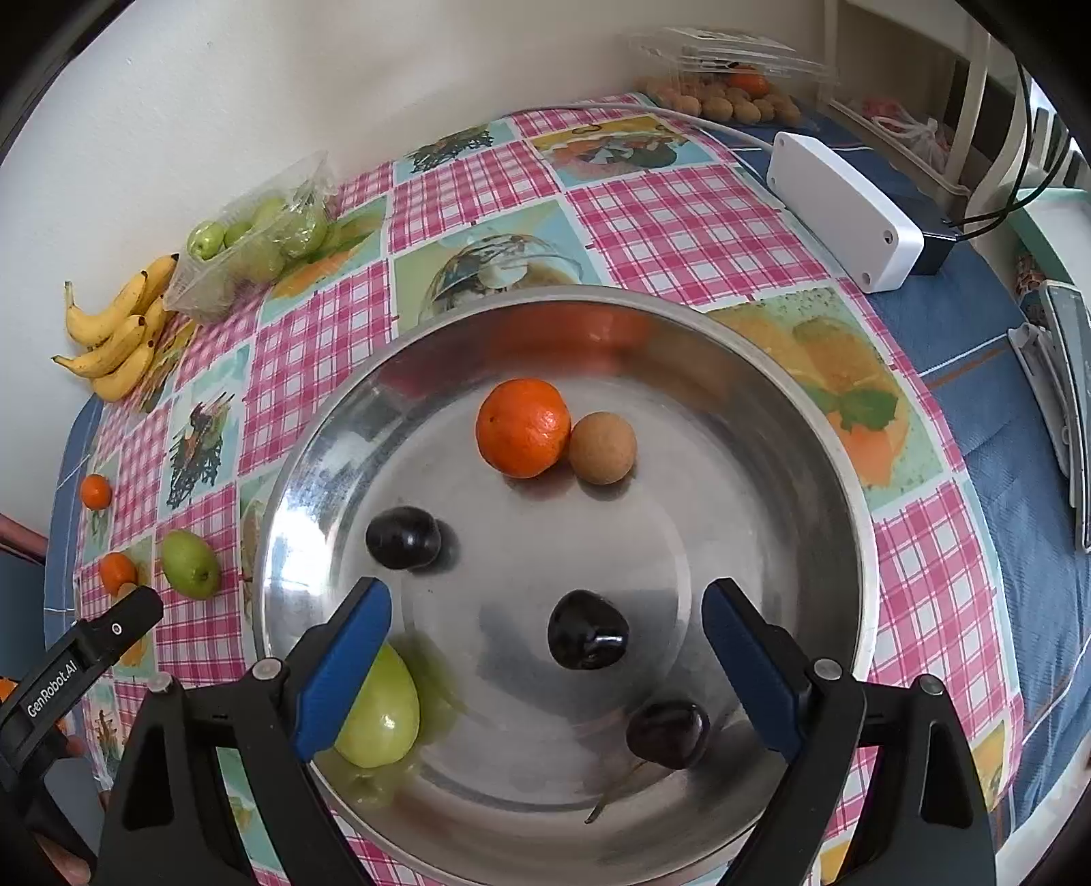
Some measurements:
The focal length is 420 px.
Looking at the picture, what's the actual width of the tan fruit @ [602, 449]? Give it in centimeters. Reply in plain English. The estimated width of the tan fruit @ [602, 449] is 2.5 centimeters.
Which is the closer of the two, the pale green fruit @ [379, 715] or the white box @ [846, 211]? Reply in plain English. Measured from the camera, the closer of the pale green fruit @ [379, 715] and the white box @ [846, 211] is the pale green fruit.
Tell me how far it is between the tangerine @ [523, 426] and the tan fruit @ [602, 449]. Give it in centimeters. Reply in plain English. Going straight from the tangerine @ [523, 426] to the tan fruit @ [602, 449] covers 2.9 centimeters.
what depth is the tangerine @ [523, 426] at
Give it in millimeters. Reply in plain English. Seen from the camera, the tangerine @ [523, 426] lies at a depth of 144 millimeters.
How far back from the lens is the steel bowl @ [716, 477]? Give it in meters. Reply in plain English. The camera sees the steel bowl @ [716, 477] at a depth of 0.151 meters.
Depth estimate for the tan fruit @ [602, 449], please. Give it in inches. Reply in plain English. In this image, the depth of the tan fruit @ [602, 449] is roughly 5.8 inches.
